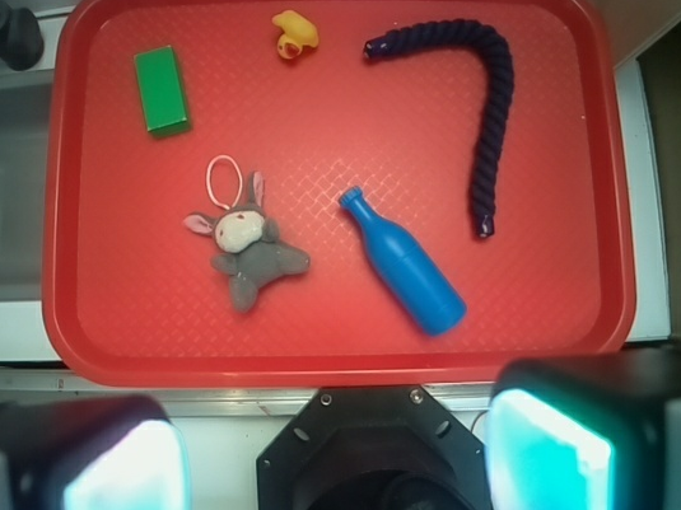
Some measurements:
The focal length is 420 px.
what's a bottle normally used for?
It's used to hold and pour liquids.

What distance is the blue bottle at (404, 265) from the camera at in m? A rough figure will do.
0.28 metres

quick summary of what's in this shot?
A gripper camera looks down at a tray holding a small duck, a block, a plush animal, a bottle and a bent piece of rope.

Let me know the depth of the green block at (159, 90). Report lengths in m. A rough figure will do.
0.30 metres

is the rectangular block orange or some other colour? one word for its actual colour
Green

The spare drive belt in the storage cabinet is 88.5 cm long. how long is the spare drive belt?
The spare drive belt is 88.5 cm long.

